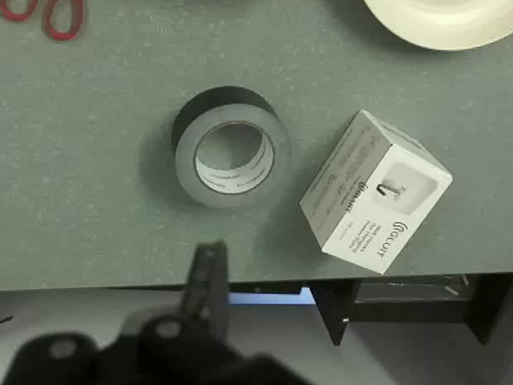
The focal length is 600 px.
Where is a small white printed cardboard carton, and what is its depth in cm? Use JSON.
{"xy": [377, 196], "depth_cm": 59.2}
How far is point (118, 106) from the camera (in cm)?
60.2
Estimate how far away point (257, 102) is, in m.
0.59
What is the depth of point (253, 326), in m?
0.99
